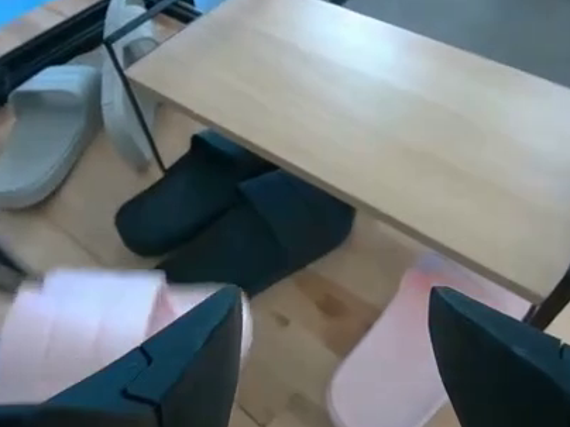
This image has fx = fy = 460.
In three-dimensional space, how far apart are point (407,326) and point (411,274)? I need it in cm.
Approx. 4.5 centimeters.
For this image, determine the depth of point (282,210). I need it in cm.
Approx. 43.5 centimeters.
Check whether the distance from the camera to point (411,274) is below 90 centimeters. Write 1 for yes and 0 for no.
1
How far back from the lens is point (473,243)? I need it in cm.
Approx. 29.4 centimeters.
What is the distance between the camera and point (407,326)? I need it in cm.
Approx. 38.3 centimeters.
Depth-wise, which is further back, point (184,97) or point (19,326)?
Point (184,97).
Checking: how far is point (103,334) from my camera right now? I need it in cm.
Approx. 22.8 centimeters.
